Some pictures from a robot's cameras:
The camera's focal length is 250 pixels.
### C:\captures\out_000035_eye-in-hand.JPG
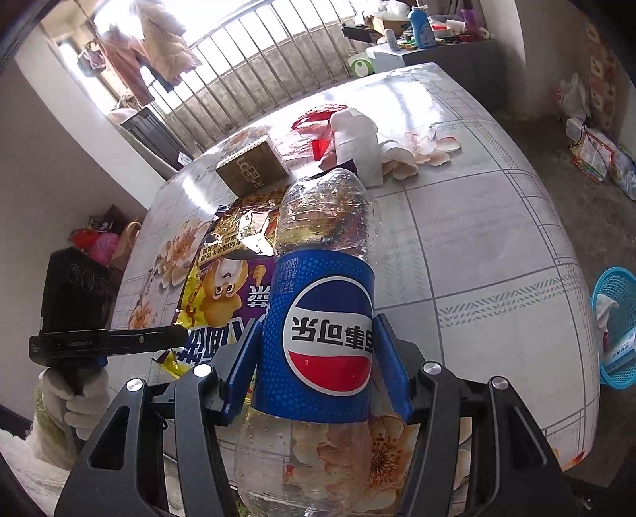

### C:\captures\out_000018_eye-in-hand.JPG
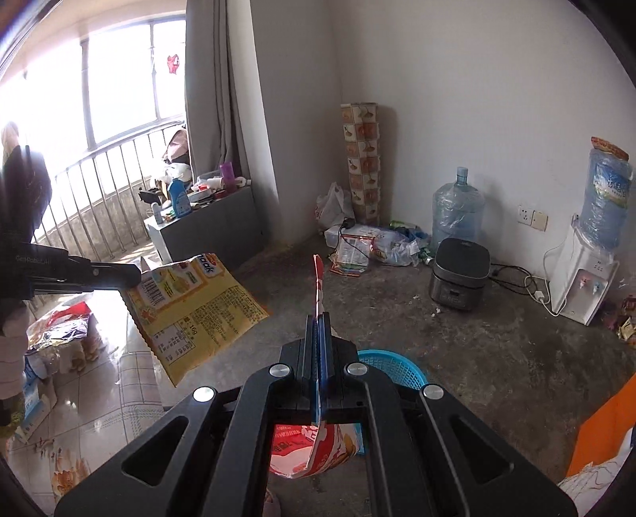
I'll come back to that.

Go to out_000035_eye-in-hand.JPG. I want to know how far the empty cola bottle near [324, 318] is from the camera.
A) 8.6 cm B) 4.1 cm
A
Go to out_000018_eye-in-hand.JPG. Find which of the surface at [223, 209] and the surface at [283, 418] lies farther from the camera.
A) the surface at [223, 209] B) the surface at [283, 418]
A
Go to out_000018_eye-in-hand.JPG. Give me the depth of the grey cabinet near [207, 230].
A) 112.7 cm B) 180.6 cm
A
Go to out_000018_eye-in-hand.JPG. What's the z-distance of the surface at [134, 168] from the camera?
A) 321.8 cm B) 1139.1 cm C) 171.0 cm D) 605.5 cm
C
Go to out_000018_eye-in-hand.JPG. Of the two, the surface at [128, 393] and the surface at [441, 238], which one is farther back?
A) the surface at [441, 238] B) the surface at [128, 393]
A
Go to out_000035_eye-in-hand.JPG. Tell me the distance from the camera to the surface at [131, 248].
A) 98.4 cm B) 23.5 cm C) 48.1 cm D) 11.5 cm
A
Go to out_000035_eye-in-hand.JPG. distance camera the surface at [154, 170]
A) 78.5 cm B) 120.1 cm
B
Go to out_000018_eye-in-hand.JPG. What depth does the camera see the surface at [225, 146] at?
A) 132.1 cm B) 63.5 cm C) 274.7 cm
A
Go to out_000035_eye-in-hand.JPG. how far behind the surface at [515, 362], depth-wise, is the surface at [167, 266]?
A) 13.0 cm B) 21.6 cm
B
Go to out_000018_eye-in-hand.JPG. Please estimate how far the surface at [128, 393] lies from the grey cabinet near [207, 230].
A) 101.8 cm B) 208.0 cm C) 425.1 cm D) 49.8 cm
A
